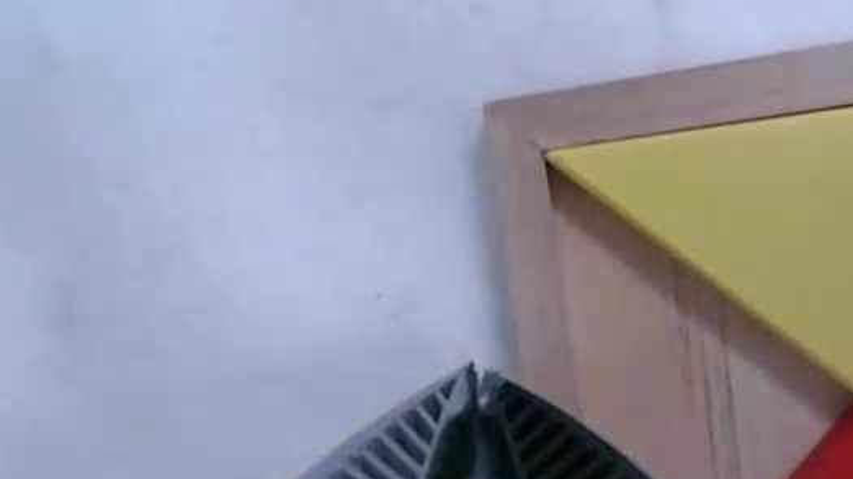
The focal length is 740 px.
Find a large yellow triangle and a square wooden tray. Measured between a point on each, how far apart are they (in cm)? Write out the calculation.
Large yellow triangle: pixel (850, 224), depth ≈ 11.8 cm
Square wooden tray: pixel (631, 342), depth ≈ 12.5 cm
Offset in the image plane ≈ 3.9 cm
Depth offset = 12.5 - 11.8 = 0.7 cm
Total distance = sqrt(offset in the image plane^2 + depth offset^2) = sqrt(3.9^2 + 0.7^2) = 4.0 cm
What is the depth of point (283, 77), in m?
0.131
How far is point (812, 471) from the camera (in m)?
0.125
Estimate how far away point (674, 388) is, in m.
0.126
